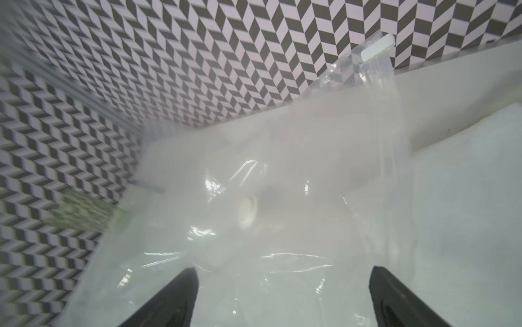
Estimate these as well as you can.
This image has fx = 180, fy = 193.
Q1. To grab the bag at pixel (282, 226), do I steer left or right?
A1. right

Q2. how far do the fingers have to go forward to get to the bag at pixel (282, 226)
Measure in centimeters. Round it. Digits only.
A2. 15

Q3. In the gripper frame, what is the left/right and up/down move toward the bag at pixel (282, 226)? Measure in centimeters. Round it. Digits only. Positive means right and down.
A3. [3, 12]

